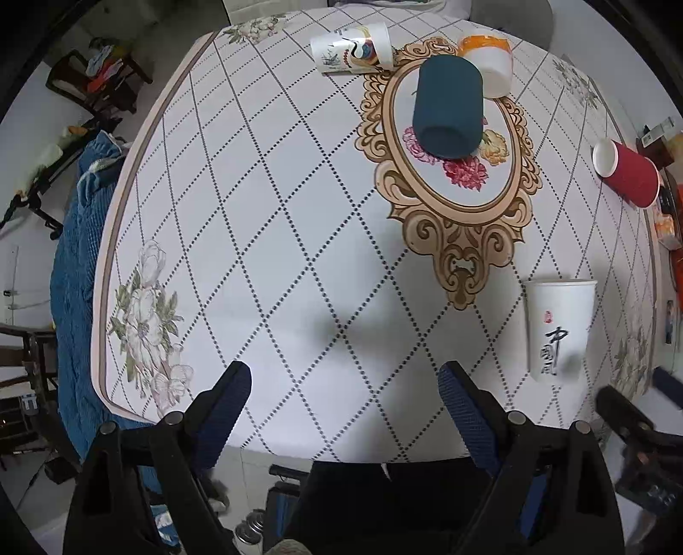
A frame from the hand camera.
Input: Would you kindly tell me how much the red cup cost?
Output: I'm sorry, but I can't tell the price of the red cup from a photo.
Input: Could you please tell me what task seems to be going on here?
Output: Picking up or arranging cups
Input: Estimate depth: the patterned tablecloth located at <264, 239>. Report lengths in centimetres. Digits only.
Output: 22.7
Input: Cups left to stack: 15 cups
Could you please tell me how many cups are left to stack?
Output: 15 cups
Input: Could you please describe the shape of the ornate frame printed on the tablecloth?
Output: The printed frame is oval, with scrolled decoration around its edge.
